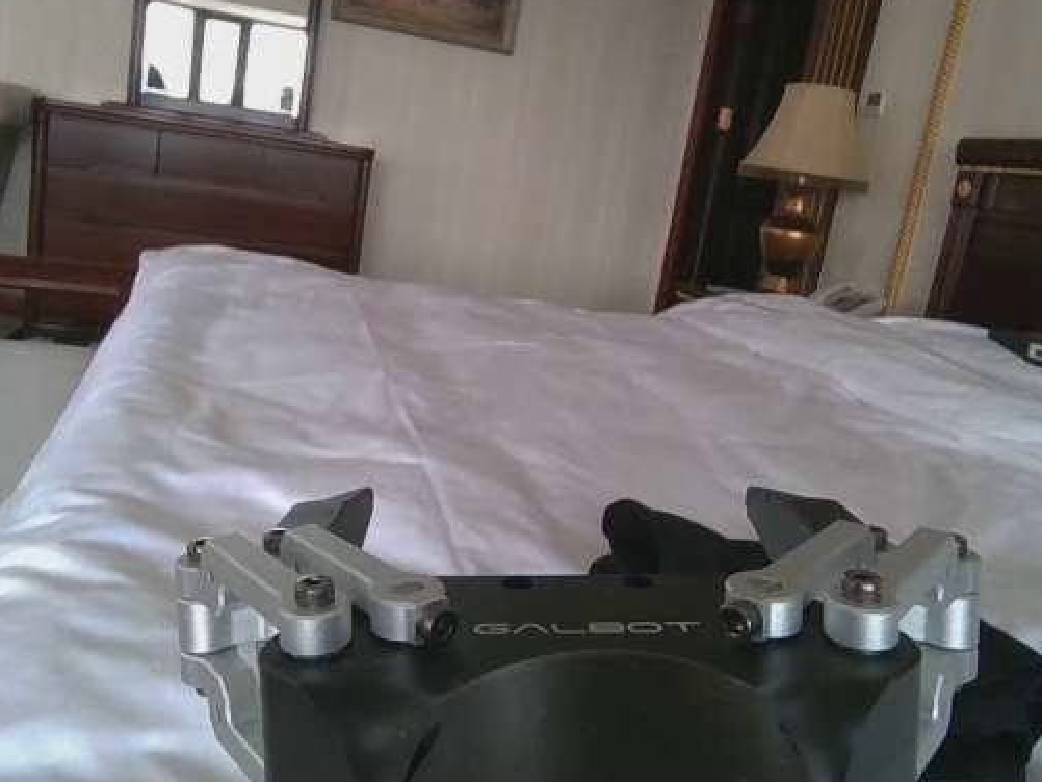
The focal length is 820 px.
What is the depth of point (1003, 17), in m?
2.375
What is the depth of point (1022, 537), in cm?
84.0
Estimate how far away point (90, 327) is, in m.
3.025
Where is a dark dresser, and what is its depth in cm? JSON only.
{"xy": [132, 179], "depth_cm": 291.2}
